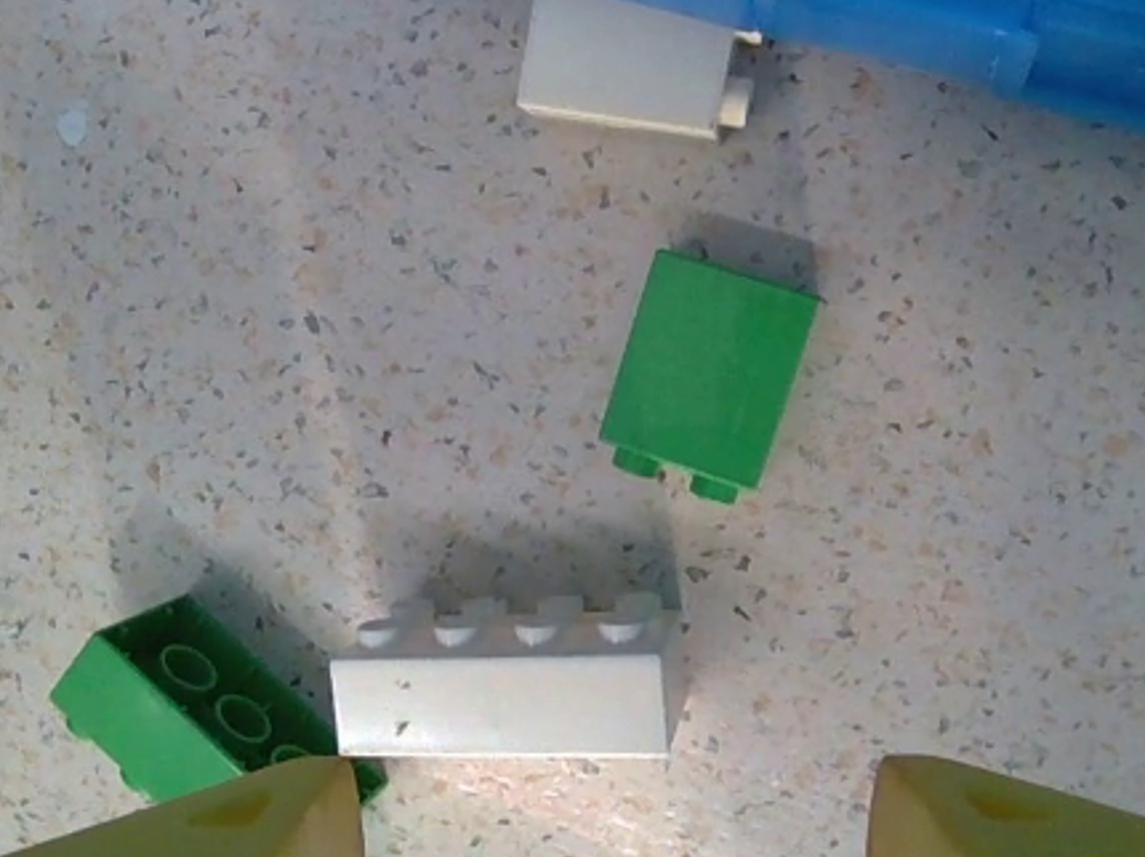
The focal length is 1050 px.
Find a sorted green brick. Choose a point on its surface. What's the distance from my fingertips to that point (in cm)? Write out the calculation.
Where the fingertips would meet: pixel (613, 810), depth ≈ 9.3 cm
Sorted green brick: pixel (163, 690), depth ≈ 20.6 cm
Ahead = object depth − fingertip depth = 20.6 − 9.3 = 11.3 cm
Right of the fingertips ≈ -8.8 cm
Down from the fingertips ≈ 1.9 cm
Total distance = √(ahead² + right² + down²) = √(11.3² + (-8.8)² + 1.9²) = 14.4 cm
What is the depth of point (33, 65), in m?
0.233
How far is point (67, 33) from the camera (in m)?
0.231
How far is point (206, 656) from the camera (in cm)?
22.7
